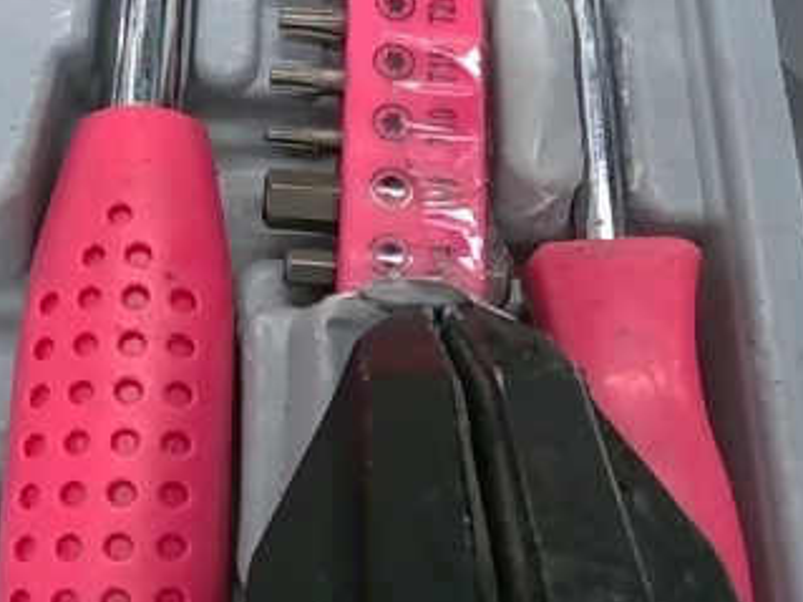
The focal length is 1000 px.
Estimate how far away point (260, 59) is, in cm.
11.6
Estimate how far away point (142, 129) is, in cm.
10.2
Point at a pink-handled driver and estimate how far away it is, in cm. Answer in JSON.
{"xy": [635, 328], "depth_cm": 10.2}
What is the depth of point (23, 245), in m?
0.10
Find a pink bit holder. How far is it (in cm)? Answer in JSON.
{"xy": [401, 89], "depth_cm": 10.9}
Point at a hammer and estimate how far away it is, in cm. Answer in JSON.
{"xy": [114, 469], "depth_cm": 9.0}
